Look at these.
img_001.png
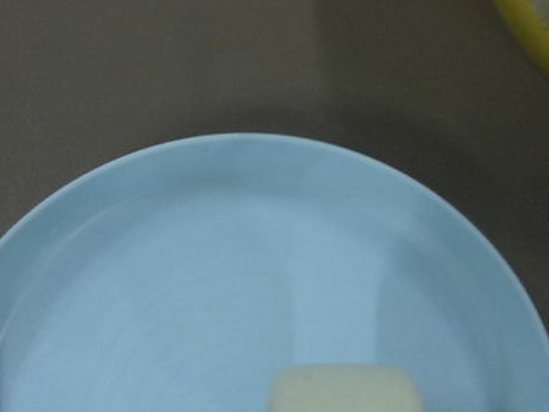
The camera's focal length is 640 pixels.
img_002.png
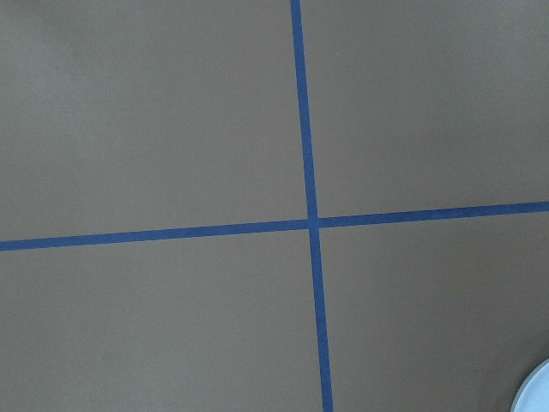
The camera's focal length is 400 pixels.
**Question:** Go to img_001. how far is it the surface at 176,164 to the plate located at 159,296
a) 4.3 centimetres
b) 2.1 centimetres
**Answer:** a

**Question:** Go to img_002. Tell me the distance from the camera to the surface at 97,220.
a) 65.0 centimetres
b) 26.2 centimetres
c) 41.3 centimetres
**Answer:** c

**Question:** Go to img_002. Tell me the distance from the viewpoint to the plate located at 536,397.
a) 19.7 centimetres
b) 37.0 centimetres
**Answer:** b

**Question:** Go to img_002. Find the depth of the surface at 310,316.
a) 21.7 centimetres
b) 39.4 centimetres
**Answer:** b

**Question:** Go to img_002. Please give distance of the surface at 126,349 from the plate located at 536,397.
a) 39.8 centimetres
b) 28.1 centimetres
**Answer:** a

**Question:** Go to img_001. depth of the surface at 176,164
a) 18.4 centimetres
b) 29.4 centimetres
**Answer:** a

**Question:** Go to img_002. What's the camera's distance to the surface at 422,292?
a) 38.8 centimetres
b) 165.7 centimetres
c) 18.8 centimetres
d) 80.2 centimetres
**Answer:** a

